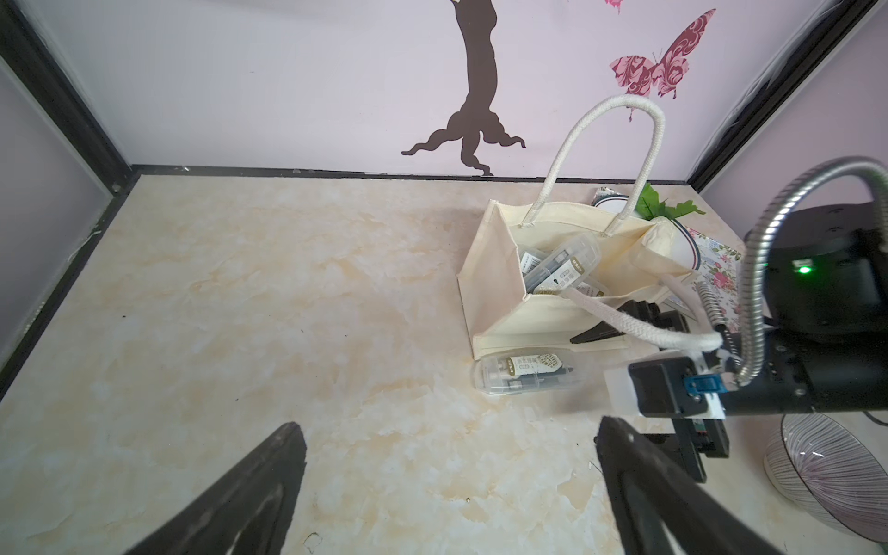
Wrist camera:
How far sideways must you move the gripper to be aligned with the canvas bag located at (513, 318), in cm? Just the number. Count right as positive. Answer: 7.1
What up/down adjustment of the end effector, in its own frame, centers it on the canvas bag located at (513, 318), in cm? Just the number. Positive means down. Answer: 10.8
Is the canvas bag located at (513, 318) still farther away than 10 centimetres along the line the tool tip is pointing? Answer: Yes.
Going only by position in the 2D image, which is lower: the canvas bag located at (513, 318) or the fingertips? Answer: The fingertips.
